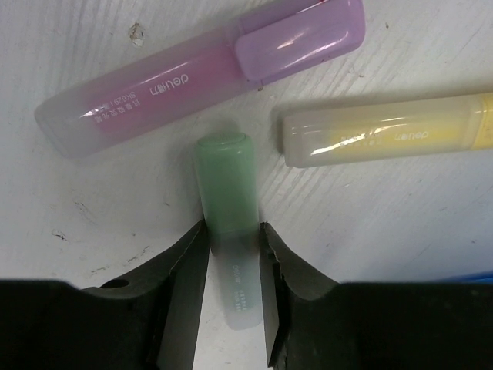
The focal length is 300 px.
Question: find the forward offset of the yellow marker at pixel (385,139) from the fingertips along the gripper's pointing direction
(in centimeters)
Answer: 0.9 centimeters

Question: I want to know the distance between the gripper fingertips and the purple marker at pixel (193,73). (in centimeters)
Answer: 7.5 centimeters

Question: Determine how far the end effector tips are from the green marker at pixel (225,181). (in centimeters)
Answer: 3.7 centimeters

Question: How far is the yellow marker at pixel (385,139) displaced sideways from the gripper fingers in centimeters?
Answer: Right by 6.1 centimeters

